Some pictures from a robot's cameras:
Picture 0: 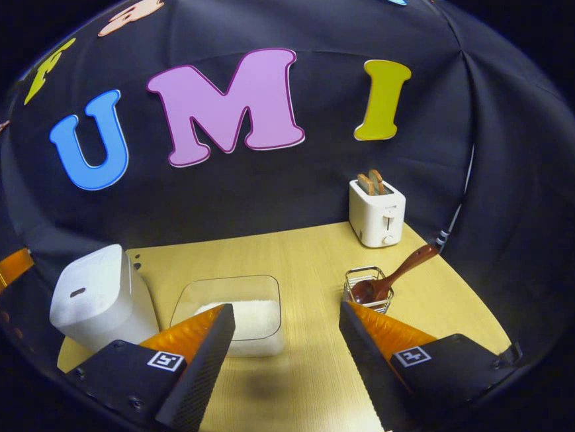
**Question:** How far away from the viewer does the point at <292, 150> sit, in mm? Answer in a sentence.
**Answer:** The depth is 536 mm.

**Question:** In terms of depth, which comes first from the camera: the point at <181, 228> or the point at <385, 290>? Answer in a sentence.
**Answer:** It's the point at <385, 290>.

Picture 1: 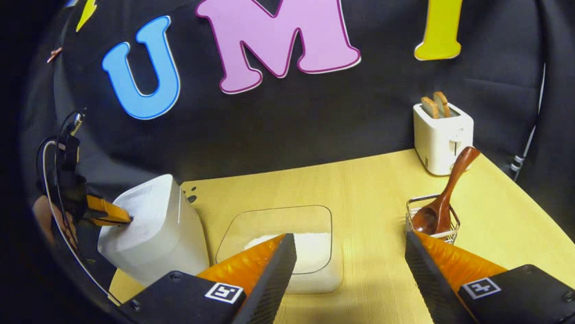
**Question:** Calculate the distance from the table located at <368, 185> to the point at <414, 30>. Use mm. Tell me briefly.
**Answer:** Roughly 472 mm in a straight line.

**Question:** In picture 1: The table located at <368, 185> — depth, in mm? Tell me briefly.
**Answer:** Roughly 544 mm from the viewpoint.

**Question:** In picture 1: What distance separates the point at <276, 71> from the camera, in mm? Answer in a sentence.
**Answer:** I'd estimate 484 mm.

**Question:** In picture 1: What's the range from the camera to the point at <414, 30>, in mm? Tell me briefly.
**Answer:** About 380 mm from the camera.

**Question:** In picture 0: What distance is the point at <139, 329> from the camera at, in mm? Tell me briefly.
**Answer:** 268 mm, roughly.

